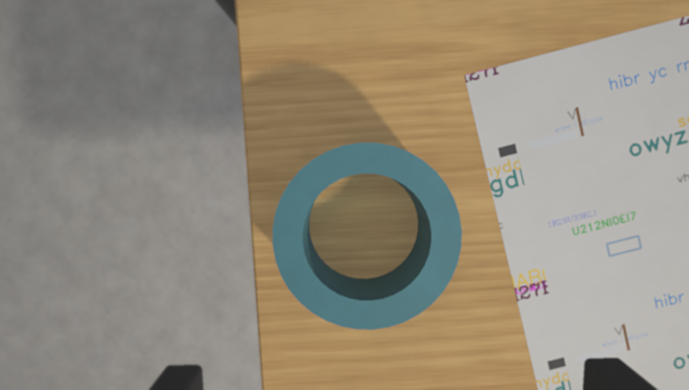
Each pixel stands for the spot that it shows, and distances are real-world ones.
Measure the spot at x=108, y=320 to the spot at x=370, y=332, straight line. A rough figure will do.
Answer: Roughly 112 cm
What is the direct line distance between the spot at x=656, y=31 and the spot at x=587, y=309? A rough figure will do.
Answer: Roughly 20 cm
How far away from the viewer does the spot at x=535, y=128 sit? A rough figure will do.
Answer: Roughly 30 cm
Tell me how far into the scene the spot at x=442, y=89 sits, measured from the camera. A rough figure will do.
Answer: Roughly 30 cm
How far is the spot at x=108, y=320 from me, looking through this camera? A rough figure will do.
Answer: Roughly 118 cm
